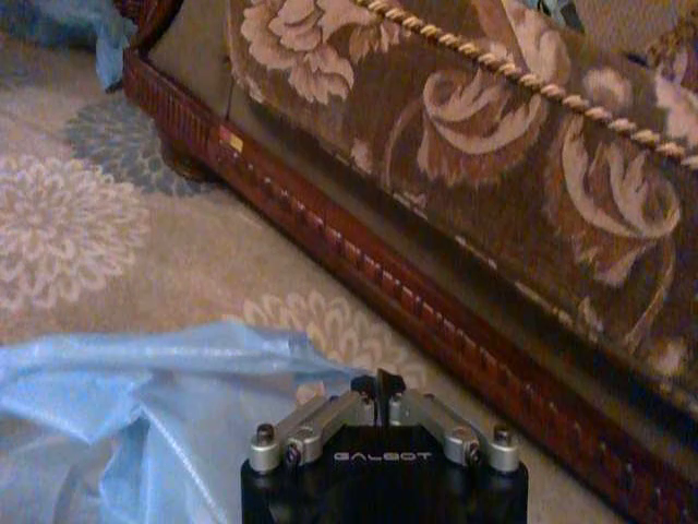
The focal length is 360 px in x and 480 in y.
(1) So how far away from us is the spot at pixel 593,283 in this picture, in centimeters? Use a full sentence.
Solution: From where the picture was taken, the spot at pixel 593,283 is about 39.4 centimeters away.
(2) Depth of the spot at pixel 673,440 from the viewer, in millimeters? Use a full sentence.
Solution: Along the camera's viewing axis, the spot at pixel 673,440 is 494 millimeters out.
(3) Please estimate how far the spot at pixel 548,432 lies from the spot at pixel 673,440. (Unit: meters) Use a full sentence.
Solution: The 3D distance between the spot at pixel 548,432 and the spot at pixel 673,440 comes to 0.155 meters.
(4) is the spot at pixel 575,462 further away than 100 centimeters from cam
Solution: no
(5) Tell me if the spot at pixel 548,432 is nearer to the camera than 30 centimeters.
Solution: no
